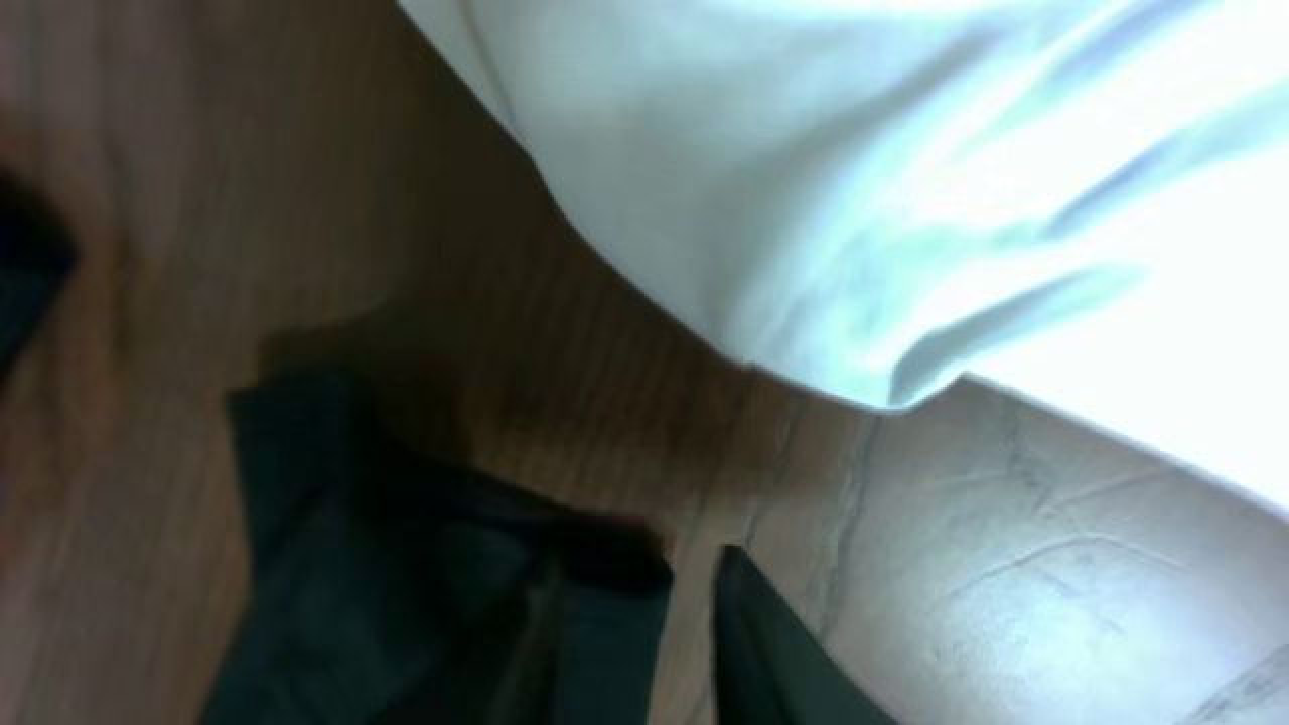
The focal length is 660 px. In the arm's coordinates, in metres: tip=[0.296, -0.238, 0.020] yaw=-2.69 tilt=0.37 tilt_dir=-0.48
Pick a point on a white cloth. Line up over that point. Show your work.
White cloth: at (889, 180)
Going straight down, the gripper lands at: (677, 517)
Gap right in the image ≈ 0.035 m
Gap up in the image ≈ 0.062 m
Image right, in the arm's axes = (cos(yaw), sin(yaw)) = (cos(-2.69), sin(-2.69)) = (-0.900, -0.436)
Image up, in the arm's axes = (-sin(yaw), cos(yaw)) = (0.436, -0.900)
Move = gap right · image right + gap up · image up = 0.035 · (-0.900, -0.436) + 0.062 · (0.436, -0.900) = (-0.004, -0.071) m
New position = tip + move = (0.296, -0.238) + (-0.004, -0.071) = (0.292, -0.309) m
Length of the move = √((-0.004)² + (-0.071)²) = 0.071 m
Lined up already (within 0.02 m)? 0.071 ≥ 0.02, so no
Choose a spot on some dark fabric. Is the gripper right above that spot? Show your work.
Dark fabric: at (33, 234)
Going straight down, the gripper lands at: (677, 517)
Gap right in the image ≈ -0.154 m
Gap up in the image ≈ 0.056 m
Image right, in the arm's axes = (cos(yaw), sin(yaw)) = (cos(-2.69), sin(-2.69)) = (-0.900, -0.436)
Image up, in the arm's axes = (-sin(yaw), cos(yaw)) = (0.436, -0.900)
Move = gap right · image right + gap up · image up = -0.154 · (-0.900, -0.436) + 0.056 · (0.436, -0.900) = (0.163, 0.017) m
New position = tip + move = (0.296, -0.238) + (0.163, 0.017) = (0.459, -0.221) m
Length of the move = √(0.163² + 0.017²) = 0.164 m
Lined up (within 0.02 m)? 0.164 ≥ 0.02, so no
